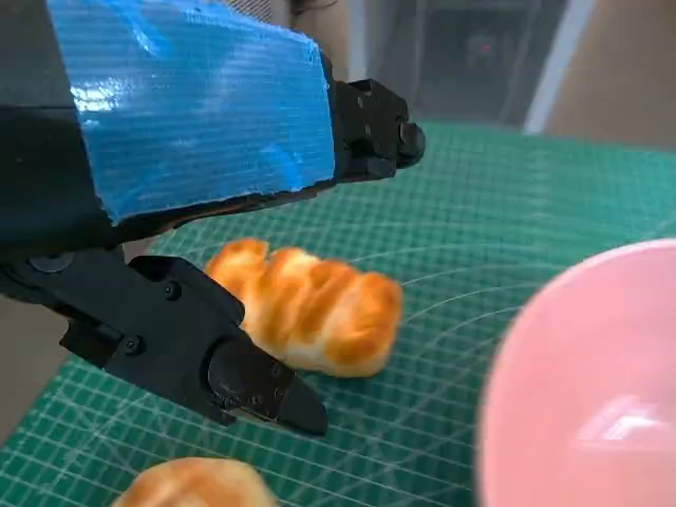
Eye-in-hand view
how far apart the surface at (335, 371) and the surface at (31, 337)
Report lengths in cm. Just the number. 19.1
Point to the long golden bread roll, then give the depth in cm. (307, 306), 21.0 centimetres
How far off is the surface at (579, 312) from whoever took this picture (cm)? Just the number. 16.4
